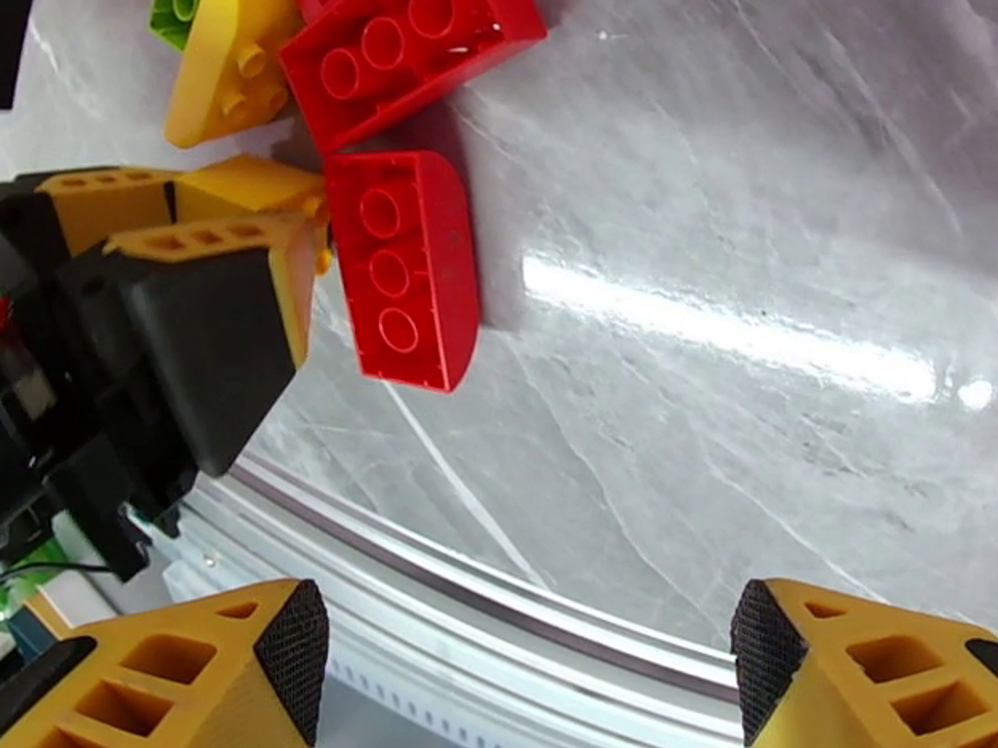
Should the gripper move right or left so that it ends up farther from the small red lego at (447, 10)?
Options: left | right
right
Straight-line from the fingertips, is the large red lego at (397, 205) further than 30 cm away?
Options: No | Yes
No
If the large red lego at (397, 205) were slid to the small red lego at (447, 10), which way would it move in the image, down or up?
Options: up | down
up
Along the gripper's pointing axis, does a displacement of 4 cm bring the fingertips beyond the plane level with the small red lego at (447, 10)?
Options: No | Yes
No
